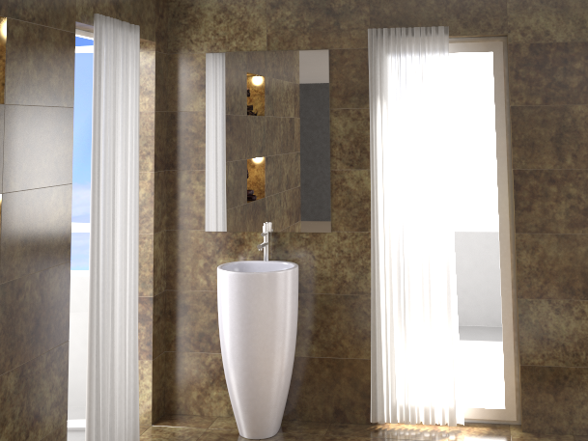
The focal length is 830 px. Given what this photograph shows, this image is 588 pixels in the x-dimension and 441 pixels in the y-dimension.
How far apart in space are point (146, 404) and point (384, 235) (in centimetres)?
167

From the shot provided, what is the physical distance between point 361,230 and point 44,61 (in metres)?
2.11

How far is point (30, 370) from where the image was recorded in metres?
3.79

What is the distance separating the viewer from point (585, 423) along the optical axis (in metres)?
4.81

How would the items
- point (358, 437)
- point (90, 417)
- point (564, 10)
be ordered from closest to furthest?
point (90, 417)
point (564, 10)
point (358, 437)

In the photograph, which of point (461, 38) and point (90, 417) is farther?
point (461, 38)

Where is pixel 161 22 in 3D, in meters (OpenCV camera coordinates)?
(-0.81, -1.19, 5.00)

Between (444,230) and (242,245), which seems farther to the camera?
(242,245)

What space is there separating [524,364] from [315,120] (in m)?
1.79

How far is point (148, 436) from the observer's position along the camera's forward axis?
499 cm

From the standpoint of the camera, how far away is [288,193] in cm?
504

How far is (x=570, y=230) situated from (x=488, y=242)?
2647mm

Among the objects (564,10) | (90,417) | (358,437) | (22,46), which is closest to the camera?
(22,46)

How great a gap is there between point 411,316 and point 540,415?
857mm

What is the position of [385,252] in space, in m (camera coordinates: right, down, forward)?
(0.53, 0.17, 4.92)

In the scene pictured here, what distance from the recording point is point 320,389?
16.8 feet

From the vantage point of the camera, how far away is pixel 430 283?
488 centimetres

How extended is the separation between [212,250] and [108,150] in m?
1.13

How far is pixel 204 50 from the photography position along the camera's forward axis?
507 cm

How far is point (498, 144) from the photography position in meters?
4.84

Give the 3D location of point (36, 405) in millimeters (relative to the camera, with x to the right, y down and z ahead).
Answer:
(-1094, 762, 3862)

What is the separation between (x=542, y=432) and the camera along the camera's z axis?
16.0ft

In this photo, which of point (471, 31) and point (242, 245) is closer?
point (471, 31)
